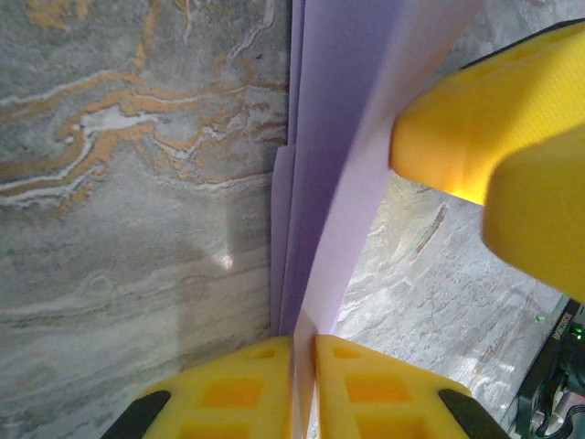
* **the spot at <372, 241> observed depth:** 0.112 metres
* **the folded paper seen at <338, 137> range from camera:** 0.086 metres
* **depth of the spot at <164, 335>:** 0.070 metres
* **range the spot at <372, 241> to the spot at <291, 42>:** 0.062 metres
